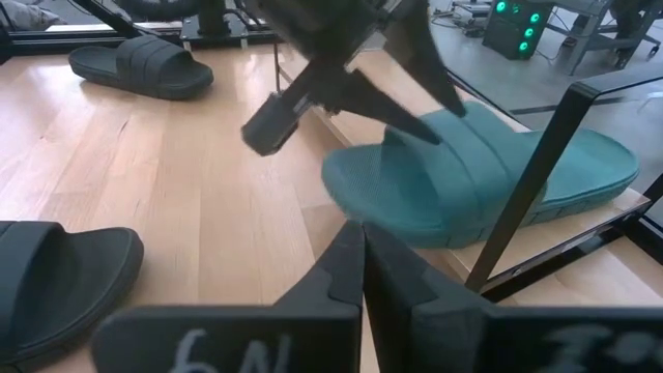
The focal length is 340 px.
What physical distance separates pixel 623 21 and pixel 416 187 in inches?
170.12

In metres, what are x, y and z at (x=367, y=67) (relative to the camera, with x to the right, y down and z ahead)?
(0.051, -0.172, 0.495)

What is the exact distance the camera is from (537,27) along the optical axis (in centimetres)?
310.1

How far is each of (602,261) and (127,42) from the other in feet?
2.06

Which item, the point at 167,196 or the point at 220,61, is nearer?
the point at 167,196

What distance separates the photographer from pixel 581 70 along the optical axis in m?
3.06

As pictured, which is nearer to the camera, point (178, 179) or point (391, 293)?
point (391, 293)

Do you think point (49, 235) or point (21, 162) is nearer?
point (49, 235)

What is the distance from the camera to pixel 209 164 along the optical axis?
379mm

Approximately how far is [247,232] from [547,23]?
12.717 ft

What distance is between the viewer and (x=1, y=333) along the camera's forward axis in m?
0.19

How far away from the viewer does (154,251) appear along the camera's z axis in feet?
0.93

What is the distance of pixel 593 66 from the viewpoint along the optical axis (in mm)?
3144

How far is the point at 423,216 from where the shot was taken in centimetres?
21.9

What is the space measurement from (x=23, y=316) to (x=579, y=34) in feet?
13.34

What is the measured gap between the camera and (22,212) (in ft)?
1.02

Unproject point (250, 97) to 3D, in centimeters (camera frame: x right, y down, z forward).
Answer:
(-12.5, -13.1, 50.8)
